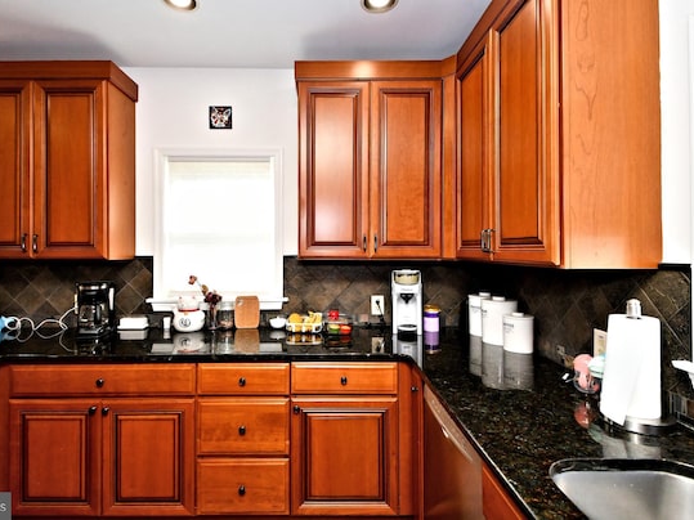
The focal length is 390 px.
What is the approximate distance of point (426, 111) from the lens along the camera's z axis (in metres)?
2.15

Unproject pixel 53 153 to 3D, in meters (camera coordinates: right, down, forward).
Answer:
(-1.61, -0.58, 2.12)

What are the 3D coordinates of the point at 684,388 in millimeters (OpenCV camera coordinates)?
(990, 377, 1178)

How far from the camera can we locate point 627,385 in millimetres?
1120

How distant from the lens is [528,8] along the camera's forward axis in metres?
1.34

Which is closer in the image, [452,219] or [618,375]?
[618,375]

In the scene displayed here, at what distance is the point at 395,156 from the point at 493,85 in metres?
0.65

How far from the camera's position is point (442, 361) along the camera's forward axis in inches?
70.5

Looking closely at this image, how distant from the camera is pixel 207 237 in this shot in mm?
2510

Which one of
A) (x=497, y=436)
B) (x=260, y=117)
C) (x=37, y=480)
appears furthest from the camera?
(x=260, y=117)

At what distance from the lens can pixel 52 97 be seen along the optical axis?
211 cm

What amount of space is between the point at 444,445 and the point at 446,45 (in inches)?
82.3

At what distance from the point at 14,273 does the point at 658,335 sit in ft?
10.6

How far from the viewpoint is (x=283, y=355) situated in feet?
6.18

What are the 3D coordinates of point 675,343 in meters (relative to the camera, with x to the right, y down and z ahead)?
(0.99, 0.25, 1.21)

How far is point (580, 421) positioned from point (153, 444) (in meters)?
1.78

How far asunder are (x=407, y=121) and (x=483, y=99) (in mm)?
503

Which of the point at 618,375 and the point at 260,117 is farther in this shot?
the point at 260,117

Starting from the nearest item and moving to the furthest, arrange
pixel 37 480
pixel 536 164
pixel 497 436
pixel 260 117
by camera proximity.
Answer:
pixel 497 436 → pixel 536 164 → pixel 37 480 → pixel 260 117

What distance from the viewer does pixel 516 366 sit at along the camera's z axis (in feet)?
5.68

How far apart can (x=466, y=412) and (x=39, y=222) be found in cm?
235

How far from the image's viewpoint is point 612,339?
1178 mm

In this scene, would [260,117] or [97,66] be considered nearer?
[97,66]
